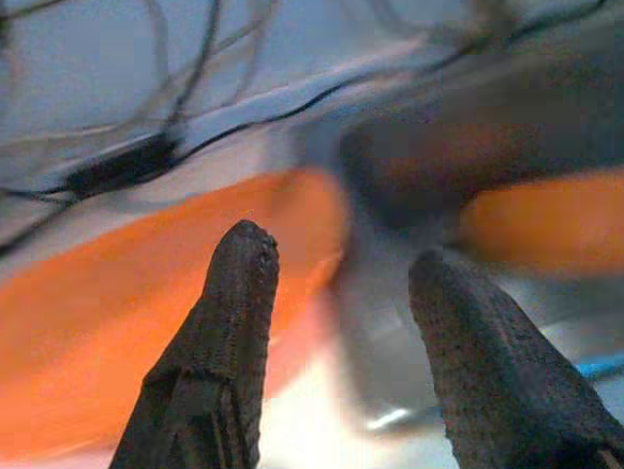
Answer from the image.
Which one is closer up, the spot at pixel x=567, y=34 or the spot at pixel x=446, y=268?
the spot at pixel x=446, y=268
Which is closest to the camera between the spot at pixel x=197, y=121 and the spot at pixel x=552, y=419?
the spot at pixel x=552, y=419
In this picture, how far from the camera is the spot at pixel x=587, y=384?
about 6.2 centimetres
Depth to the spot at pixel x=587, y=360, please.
about 13.0 centimetres
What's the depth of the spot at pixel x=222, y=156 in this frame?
about 49.4 centimetres
